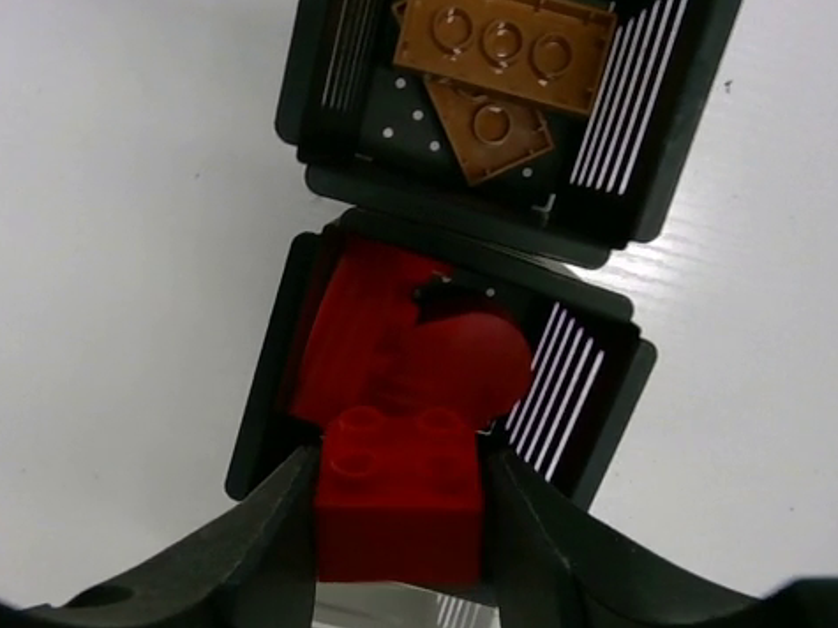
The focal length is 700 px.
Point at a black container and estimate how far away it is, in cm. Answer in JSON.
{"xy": [598, 194], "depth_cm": 18.5}
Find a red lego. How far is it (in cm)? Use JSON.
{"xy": [397, 503], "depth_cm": 13.0}
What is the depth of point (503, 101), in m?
0.230
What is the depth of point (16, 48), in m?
0.239
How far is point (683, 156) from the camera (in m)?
0.144
